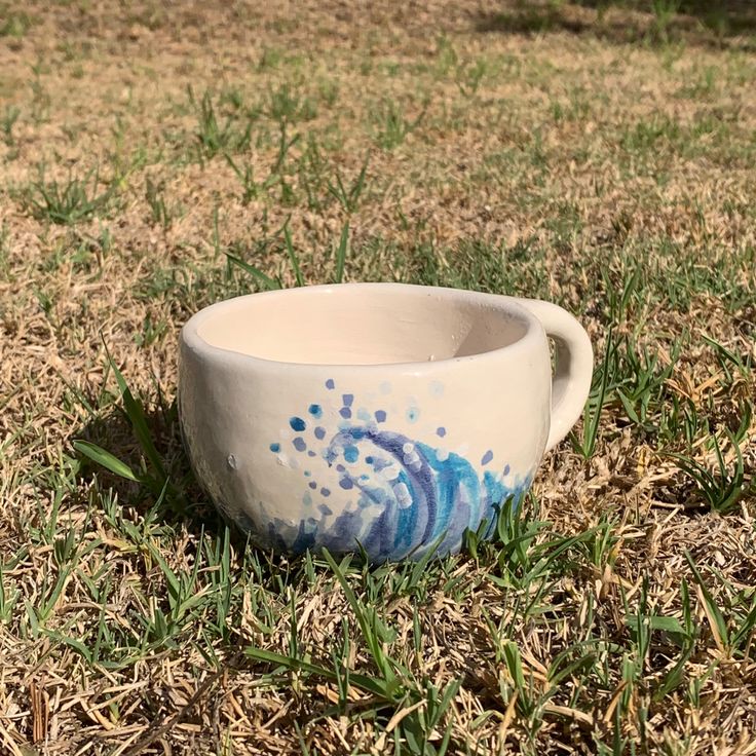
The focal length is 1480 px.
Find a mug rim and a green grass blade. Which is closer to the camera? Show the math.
Mug rim: pixel (361, 368), depth ≈ 43.0 cm
Green grass blade: pixel (106, 459), depth ≈ 50.7 cm
Depths: 43.0 < 50.7
Closer to the camera: mug rim
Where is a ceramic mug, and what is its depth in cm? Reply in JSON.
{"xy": [376, 410], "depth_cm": 43.1}
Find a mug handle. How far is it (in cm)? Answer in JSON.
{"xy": [566, 366], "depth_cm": 50.9}
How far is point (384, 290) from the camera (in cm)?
52.3
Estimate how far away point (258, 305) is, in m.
0.507
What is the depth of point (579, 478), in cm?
52.0
